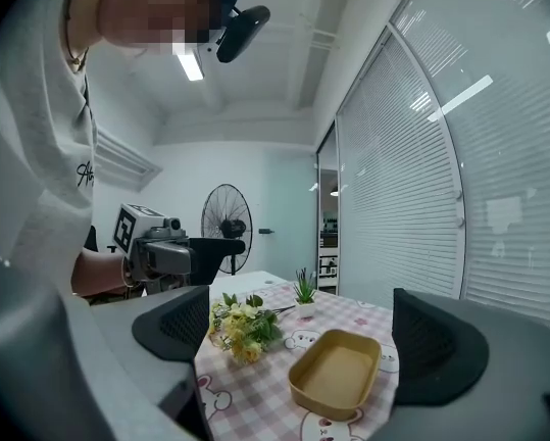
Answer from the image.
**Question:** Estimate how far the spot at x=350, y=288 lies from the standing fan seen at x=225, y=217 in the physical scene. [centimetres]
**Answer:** 125.4 cm

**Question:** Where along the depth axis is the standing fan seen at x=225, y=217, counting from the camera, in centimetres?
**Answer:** 137.2 cm

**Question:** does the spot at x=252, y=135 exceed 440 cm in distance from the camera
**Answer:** No

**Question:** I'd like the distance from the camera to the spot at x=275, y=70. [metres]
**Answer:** 1.819 m

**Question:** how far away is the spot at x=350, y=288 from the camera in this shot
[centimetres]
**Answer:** 115.8 cm

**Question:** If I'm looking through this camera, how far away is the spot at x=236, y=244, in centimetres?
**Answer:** 26.5 cm

